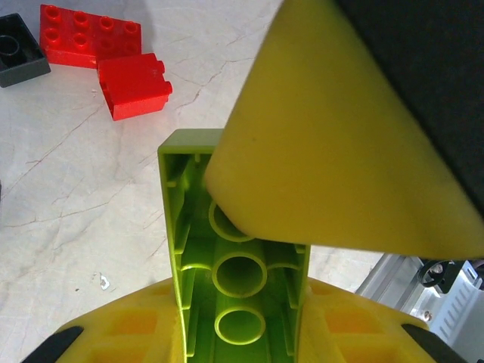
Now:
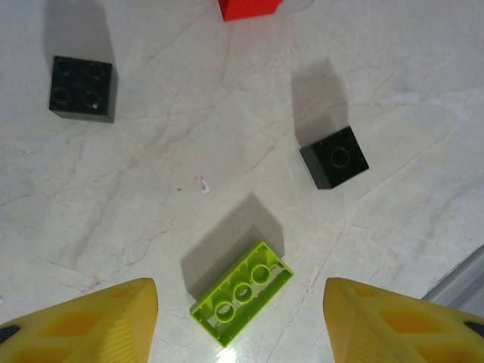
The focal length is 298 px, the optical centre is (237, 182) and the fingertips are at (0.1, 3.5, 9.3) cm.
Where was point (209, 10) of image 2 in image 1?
[97, 111]
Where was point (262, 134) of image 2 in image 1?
[158, 222]
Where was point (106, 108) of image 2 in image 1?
out of view
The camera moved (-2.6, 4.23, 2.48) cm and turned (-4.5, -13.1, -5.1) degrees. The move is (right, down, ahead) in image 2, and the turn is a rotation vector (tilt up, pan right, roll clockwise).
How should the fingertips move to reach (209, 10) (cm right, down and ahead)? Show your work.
Match in image 1: (97, 111)
Lens distortion: small
Corrected for the turn = (97, 111) rotated by (4.5, 13.1, 5.1) degrees = (178, 83)
Parallax in y = 83 - 10 = 73 px
Pixels from centre = 83 - 182 = -99 px
Depth = (focal length · move down - pixels from centre · move ahead) / parallax = (298 · 4.23 - (-99) · 2.48) / 73 = (1260.54 - (-245.52)) / 73 = 1506.06 / 73 = 20.6 cm
Right of the camera = (x - centre x) · depth / focal length = (209 - 237) · 20.6 / 298 = -1.9 cm
Down from the camera = (y - centre y) · depth / focal length = (10 - 182) · 20.6 / 298 = -11.9 cm
From the fingertips = (right, down, depth) - fingertips = (-1.9, -11.9, 20.6) - (0.1, 3.5, 9.3) = (-2.0, -15.4, 11.3) cm
Would closing now pinch that exact spot? no
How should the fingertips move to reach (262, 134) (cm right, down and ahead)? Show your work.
Match in image 1: (158, 222)
Lens distortion: small
Corrected for the turn = (158, 222) rotated by (4.5, 13.1, 5.1) degrees = (226, 193)
Parallax in y = 193 - 134 = 59 px
Pixels from centre = 193 - 182 = 11 px
Depth = (focal length · move down - pixels from centre · move ahead) / parallax = (298 · 4.23 - 11 · 2.48) / 59 = (1260.54 - 27.28) / 59 = 1233.26 / 59 = 20.9 cm
Right of the camera = (x - centre x) · depth / focal length = (262 - 237) · 20.9 / 298 = 1.8 cm
Down from the camera = (y - centre y) · depth / focal length = (134 - 182) · 20.9 / 298 = -3.4 cm
From the fingertips = (right, down, depth) - fingertips = (1.8, -3.4, 20.9) - (0.1, 3.5, 9.3) = (1.7, -6.9, 11.6) cm
Would closing now pinch that exact spot? no
